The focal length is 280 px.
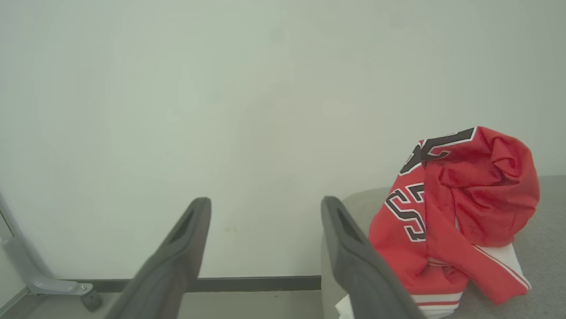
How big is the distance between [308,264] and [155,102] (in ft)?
1.817

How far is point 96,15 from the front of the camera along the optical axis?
1.899 feet

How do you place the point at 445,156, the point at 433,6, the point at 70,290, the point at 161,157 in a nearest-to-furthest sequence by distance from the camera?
the point at 445,156
the point at 433,6
the point at 161,157
the point at 70,290

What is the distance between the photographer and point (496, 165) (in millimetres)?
292

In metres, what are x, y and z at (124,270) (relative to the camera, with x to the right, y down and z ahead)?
(-0.482, 0.334, 0.792)

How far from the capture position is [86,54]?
23.79 inches

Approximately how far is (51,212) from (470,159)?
973mm

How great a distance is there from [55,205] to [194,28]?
612mm

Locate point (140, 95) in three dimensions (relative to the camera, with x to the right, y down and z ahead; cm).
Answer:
(-31.2, -13.9, 62.4)

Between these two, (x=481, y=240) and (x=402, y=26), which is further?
(x=402, y=26)

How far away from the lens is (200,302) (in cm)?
75.3

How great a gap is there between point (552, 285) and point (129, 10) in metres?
0.786

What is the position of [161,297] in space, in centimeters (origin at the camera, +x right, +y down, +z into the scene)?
(-3.1, 3.5, 6.7)

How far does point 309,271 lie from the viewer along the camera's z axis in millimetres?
746

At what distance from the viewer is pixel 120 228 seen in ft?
2.435

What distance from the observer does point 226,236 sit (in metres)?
0.726

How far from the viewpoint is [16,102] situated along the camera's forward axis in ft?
2.124

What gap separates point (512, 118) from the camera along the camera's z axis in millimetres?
579

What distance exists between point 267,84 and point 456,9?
0.366m

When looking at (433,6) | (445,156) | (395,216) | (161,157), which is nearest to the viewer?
(395,216)

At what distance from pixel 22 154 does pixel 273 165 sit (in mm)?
650

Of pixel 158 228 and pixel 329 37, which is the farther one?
pixel 158 228
